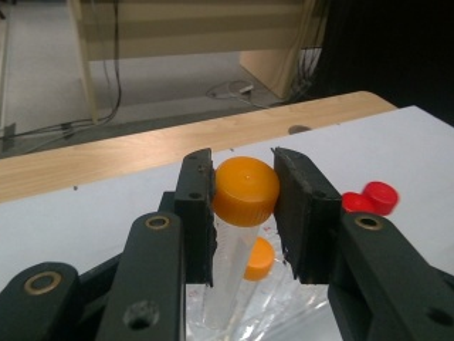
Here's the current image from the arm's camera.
What's the distance to the red cap seen at 379,192 from the camera position?
Options: 47 centimeters | 75 centimeters | 30 centimeters | 19 centimeters
19 centimeters
Would you mind estimating how wide the red cap seen at 379,192 is? Use centimeters.
2 centimeters
